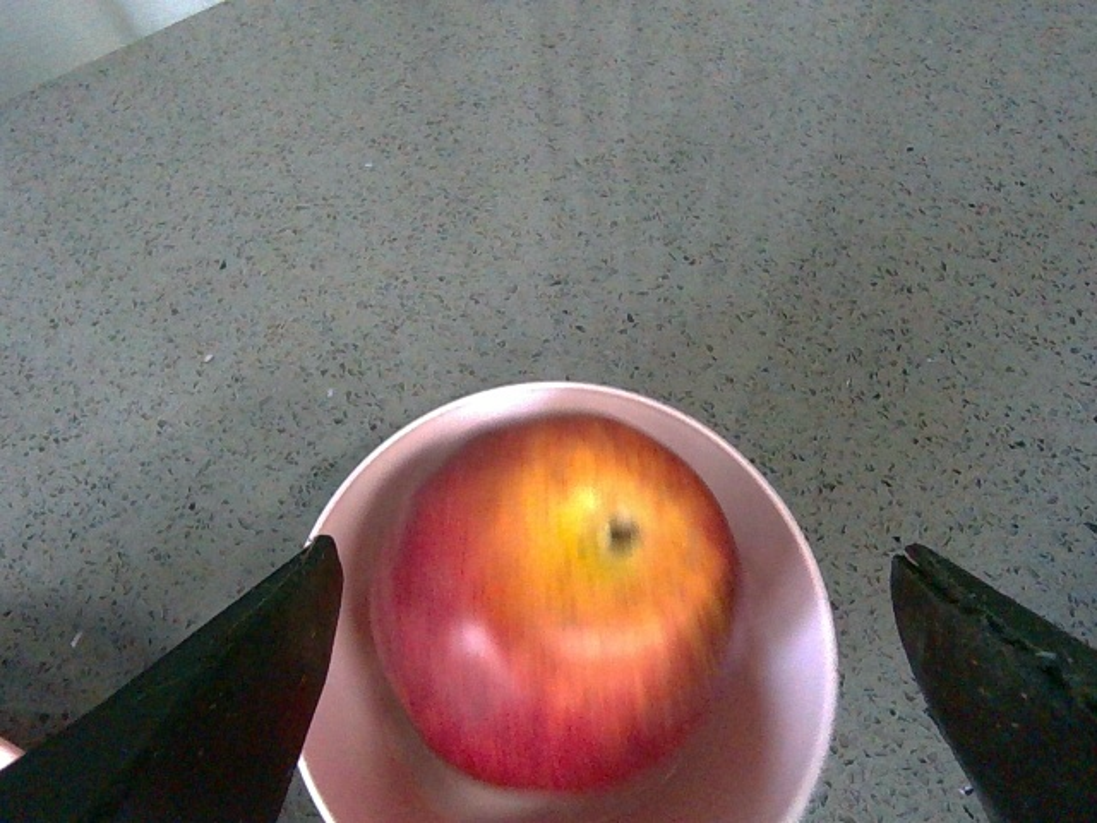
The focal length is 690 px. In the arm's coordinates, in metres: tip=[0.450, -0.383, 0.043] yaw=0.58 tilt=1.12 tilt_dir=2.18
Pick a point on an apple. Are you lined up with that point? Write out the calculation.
Apple: at (554, 582)
Spot straight below the gripper: (602, 604)
Offset right in the image ≈ -0.009 m
Offset up in the image ≈ 0.003 m
Image right, in the arm's axes = (cos(yaw), sin(yaw)) = (cos(0.58), sin(0.58)) = (0.836, 0.548)
Image up, in the arm's axes = (-sin(yaw), cos(yaw)) = (-0.548, 0.836)
Move = offset right × image right + offset up × image up = -0.009 × (0.836, 0.548) + 0.003 × (-0.548, 0.836) = (-0.009, -0.002) m
New position = tip + move = (0.450, -0.383) + (-0.009, -0.002) = (0.441, -0.385) m
Length of the move = √((-0.009)² + (-0.002)²) = 0.009 m
Lined up (within 0.02 m)? 0.009 < 0.02, so yes
